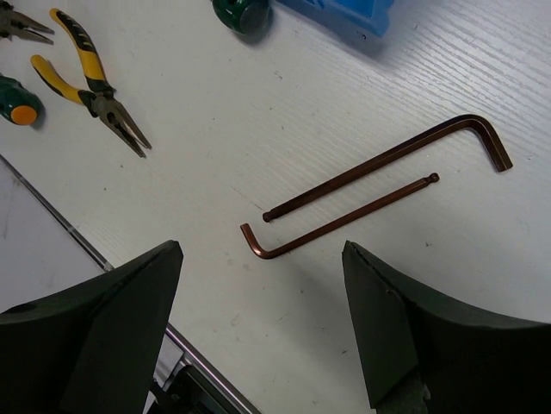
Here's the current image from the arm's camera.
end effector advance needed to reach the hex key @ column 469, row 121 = 8 cm
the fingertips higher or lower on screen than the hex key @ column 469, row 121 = lower
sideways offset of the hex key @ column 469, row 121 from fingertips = 12 cm to the right
